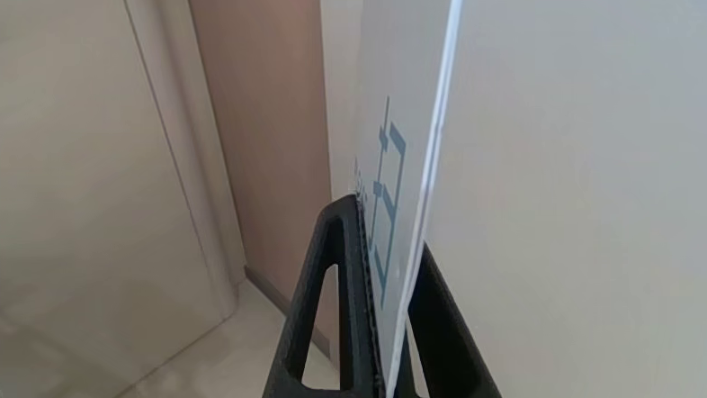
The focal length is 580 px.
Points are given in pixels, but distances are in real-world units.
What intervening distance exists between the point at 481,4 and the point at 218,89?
46.7 centimetres

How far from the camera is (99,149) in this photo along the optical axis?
0.679m

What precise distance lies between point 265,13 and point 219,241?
0.454m

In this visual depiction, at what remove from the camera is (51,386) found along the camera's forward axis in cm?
90.2

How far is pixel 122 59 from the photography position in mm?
635

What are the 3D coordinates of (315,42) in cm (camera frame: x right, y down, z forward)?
(-3.9, -15.0, 57.6)

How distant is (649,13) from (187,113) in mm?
563

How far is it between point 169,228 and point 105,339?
0.812 ft

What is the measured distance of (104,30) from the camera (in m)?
0.600

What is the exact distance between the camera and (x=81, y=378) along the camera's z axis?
36.86 inches

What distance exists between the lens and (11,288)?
74.6cm

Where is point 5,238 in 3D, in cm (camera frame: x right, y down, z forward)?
(-44.3, 4.9, 70.1)

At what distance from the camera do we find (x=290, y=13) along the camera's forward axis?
0.576 m

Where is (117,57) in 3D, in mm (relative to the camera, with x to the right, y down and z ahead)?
(-258, -154, 627)

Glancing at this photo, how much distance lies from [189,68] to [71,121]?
15.7cm

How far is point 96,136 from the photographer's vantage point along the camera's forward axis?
2.190ft

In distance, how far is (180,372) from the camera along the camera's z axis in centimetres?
104.8

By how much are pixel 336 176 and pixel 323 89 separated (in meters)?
0.122
